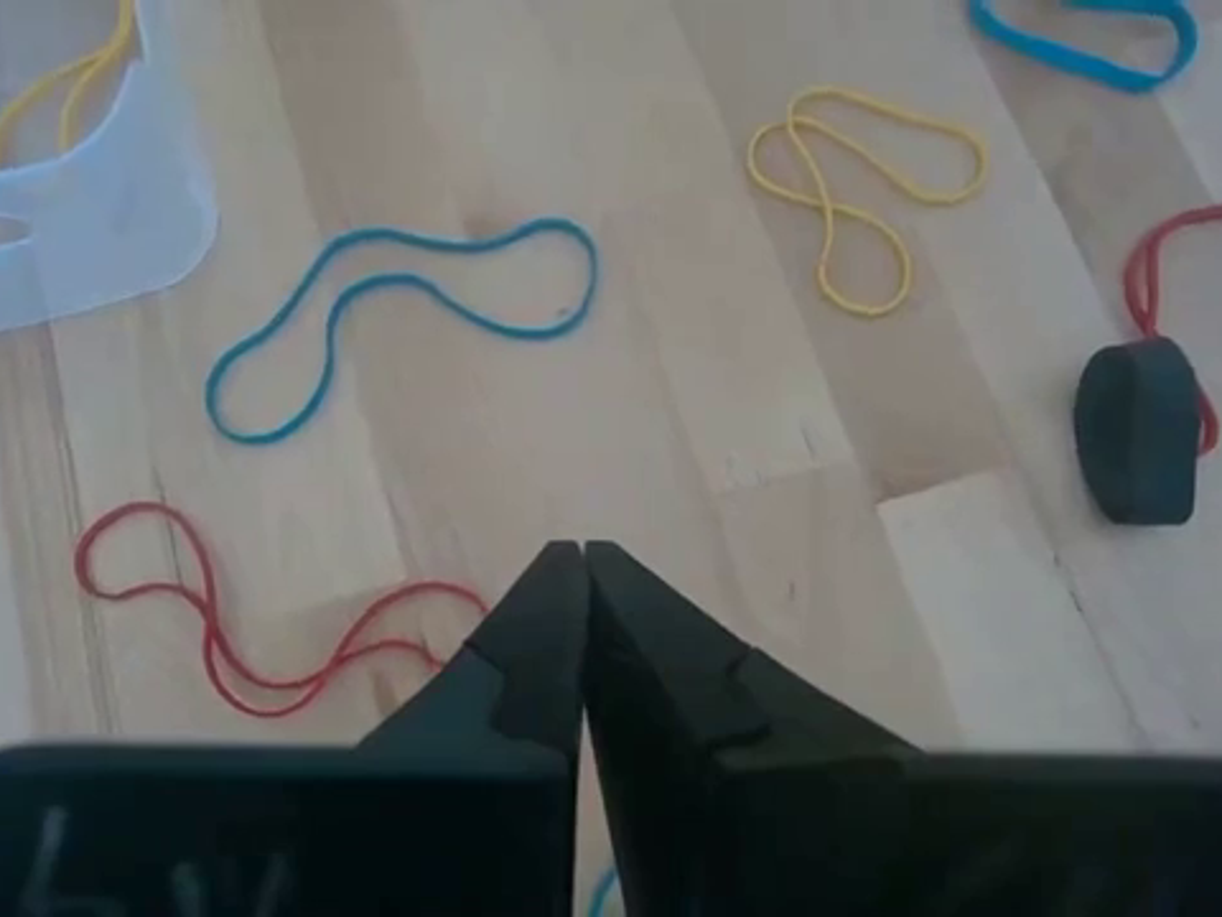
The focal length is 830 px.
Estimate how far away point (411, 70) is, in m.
0.286
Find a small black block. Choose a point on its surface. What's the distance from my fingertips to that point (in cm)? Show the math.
Where the fingertips would meet: pixel (579, 601), depth ≈ 10.9 cm
Small black block: pixel (1139, 416), depth ≈ 22.9 cm
Ahead = object depth - fingertip depth = 22.9 - 10.9 = 12.0 cm
Right of the fingertips ≈ 16.8 cm
Down from the fingertips ≈ -3.1 cm
Straight-line distance = √(ahead² + right² + down²) = √(12.0² + 16.8² + (-3.1)²) = 20.9 cm
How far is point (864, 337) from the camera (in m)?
0.259
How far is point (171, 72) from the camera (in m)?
0.289
